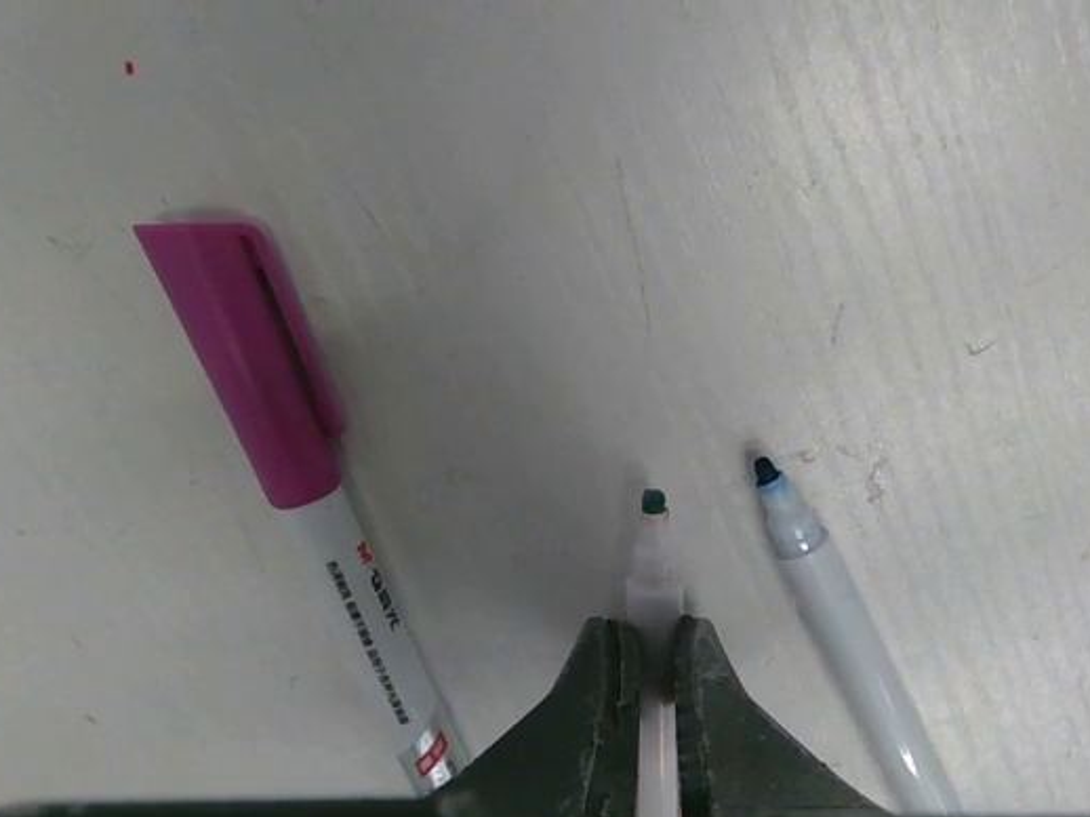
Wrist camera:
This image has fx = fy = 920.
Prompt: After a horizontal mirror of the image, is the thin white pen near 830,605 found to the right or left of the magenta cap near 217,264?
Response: left

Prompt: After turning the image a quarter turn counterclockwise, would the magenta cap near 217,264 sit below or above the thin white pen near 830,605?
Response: below

